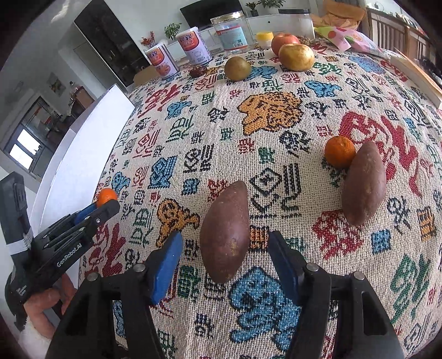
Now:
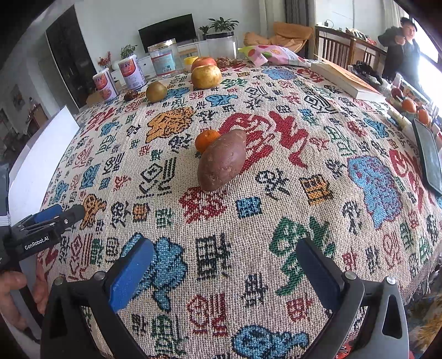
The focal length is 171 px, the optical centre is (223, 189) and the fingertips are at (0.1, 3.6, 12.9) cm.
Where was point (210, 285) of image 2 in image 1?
[337, 325]
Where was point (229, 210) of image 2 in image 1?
[365, 245]
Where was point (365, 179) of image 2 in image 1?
out of view
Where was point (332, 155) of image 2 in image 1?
[436, 184]
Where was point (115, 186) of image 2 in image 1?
[210, 194]
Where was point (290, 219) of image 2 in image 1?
[408, 257]
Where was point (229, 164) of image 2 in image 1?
[380, 196]
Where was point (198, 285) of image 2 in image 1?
[326, 325]
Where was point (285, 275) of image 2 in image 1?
[394, 310]
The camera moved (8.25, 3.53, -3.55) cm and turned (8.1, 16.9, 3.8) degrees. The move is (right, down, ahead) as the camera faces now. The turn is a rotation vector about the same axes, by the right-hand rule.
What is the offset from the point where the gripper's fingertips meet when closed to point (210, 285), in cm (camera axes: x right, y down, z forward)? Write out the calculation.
In image 1: (337, 325)
Lens distortion: too large to triangulate
Depth ≈ 12.1 cm
Right of the camera ≈ -1.0 cm
Down from the camera ≈ 7.6 cm
Offset = (right, down, depth) − fingertips = (-1.0, 7.6, 12.1) − (0.1, 3.6, 12.9) = (-1.1, 4.0, -0.8) cm
Between the fingers? no
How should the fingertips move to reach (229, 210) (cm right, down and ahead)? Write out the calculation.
In image 1: (365, 245)
Lens distortion: too large to triangulate
Depth ≈ 15.7 cm
Right of the camera = (x − centre x) × depth / focal length = (229 − 223) × 15.7 / 171 = 0.6 cm
Down from the camera = (y − centre y) × depth / focal length = (210 − 189) × 15.7 / 171 = 1.9 cm
Offset = (right, down, depth) − fingertips = (0.6, 1.9, 15.7) − (0.1, 3.6, 12.9) = (0.5, -1.7, 2.8) cm
Between the fingers? no
